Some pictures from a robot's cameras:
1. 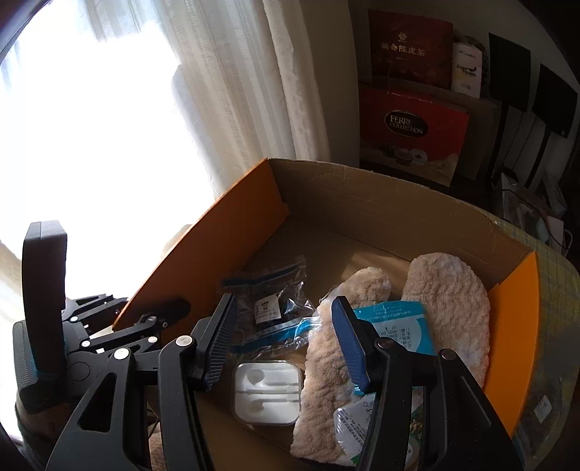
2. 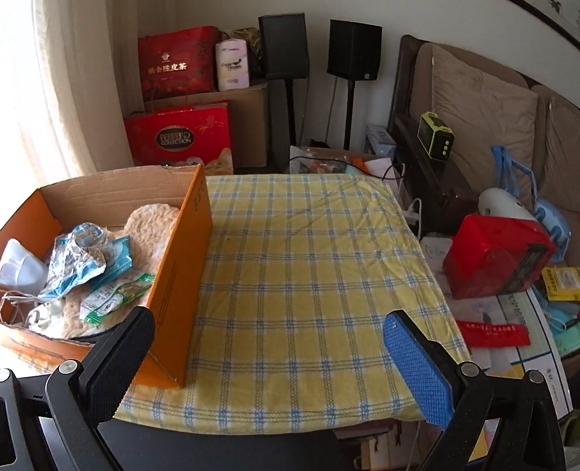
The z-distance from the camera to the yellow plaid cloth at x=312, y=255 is 34 centimetres.
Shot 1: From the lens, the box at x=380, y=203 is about 20 centimetres away.
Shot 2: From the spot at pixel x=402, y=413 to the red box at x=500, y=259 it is 28 centimetres.
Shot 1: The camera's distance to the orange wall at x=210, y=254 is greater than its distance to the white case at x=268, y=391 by 5 centimetres.
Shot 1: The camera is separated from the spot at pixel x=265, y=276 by 24 centimetres.
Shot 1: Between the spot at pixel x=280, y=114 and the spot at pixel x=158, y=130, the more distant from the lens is the spot at pixel x=280, y=114.
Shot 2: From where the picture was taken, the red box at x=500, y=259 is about 33 centimetres away.
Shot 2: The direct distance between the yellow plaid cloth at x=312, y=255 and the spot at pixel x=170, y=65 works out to 69 centimetres.
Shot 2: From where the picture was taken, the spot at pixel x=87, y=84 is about 40 centimetres away.
